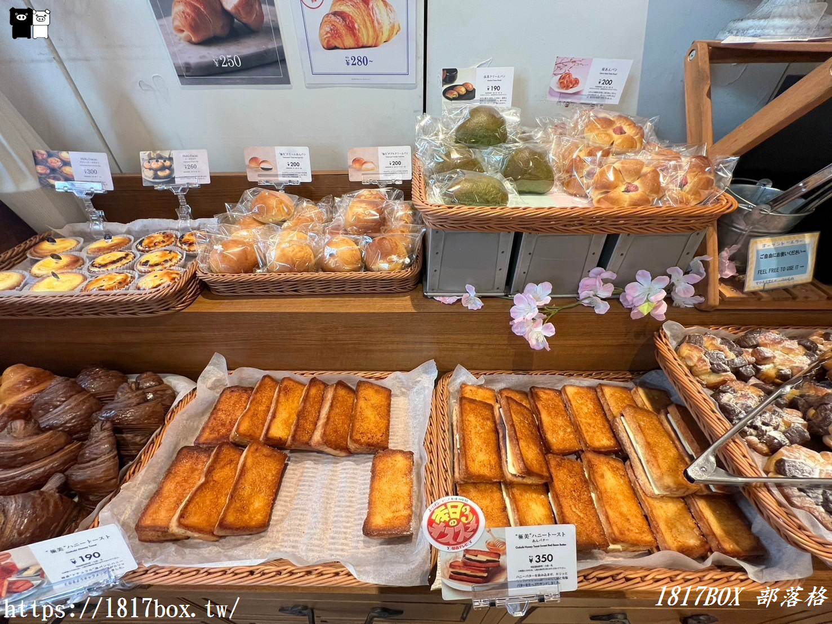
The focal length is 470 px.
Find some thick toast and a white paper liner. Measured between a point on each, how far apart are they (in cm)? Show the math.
Thick toast: pixel (253, 491), depth ≈ 56.8 cm
White paper liner: pixel (672, 560), depth ≈ 50.1 cm
Offset in the image plane ≈ 47.3 cm
Depth offset = 56.8 - 50.1 = 6.7 cm
Distance = √(offset in the image plane² + depth offset²) = √(47.3² + 6.7²) = 47.8 cm
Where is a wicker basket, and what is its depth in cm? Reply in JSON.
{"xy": [282, 566], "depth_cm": 51.1}
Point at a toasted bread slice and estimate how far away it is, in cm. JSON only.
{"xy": [617, 503], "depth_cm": 54.8}
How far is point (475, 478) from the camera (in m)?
0.56
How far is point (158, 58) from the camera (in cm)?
65.9
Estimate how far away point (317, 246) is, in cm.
64.7
